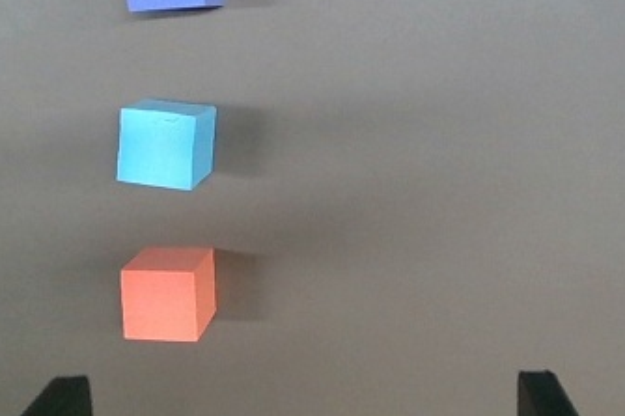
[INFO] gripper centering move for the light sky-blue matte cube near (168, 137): 12.8 centimeters to the left; 0.3 centimeters up.
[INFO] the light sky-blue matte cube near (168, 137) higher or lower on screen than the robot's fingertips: Higher.
